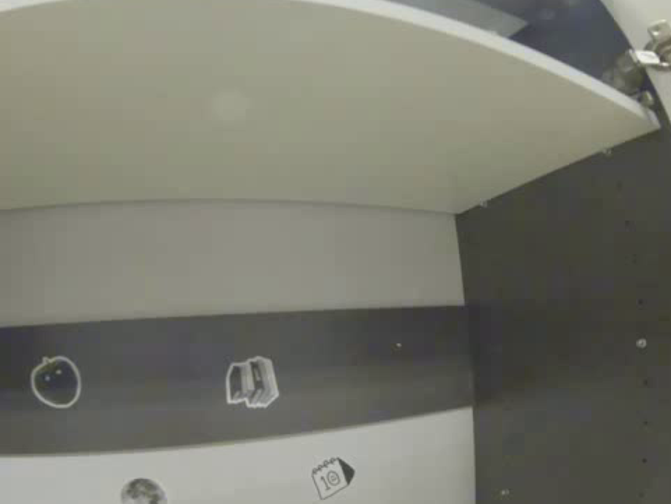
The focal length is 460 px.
dist the open cabinet at pixel (590, 390) to the white shelf at pixel (230, 97): 13.7 in
the open cabinet at pixel (590, 390) z-depth: 11.7 in
measured depth of point (652, 155): 10.1 in
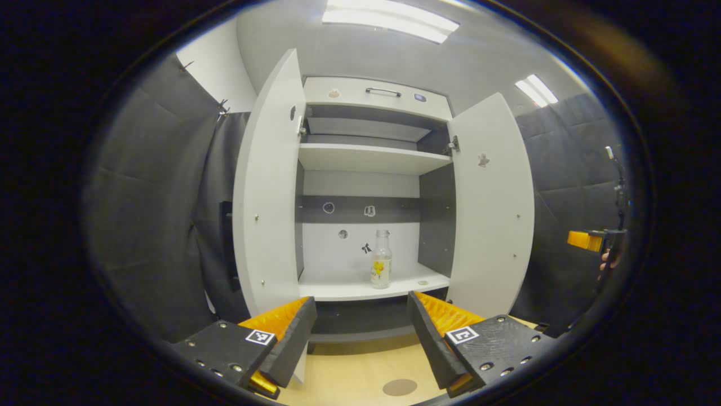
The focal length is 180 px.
dist point (471, 194) to point (479, 199): 1.4 in
point (471, 194) z-depth: 17.5 in
measured depth of point (400, 276): 24.2 in
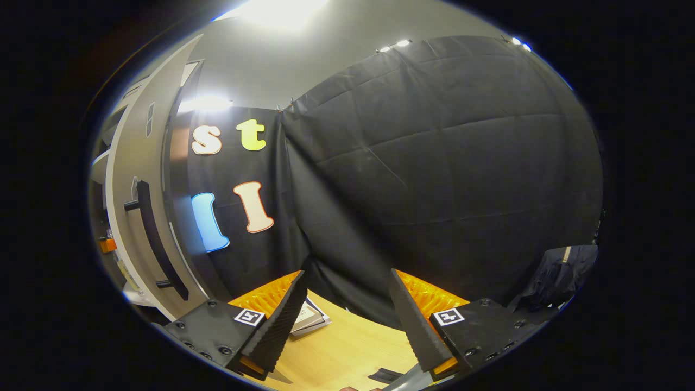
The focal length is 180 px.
dist point (395, 196) to point (377, 76): 24.1 in
point (387, 218) z-depth: 25.5 in
measured depth of point (395, 196): 24.0 in
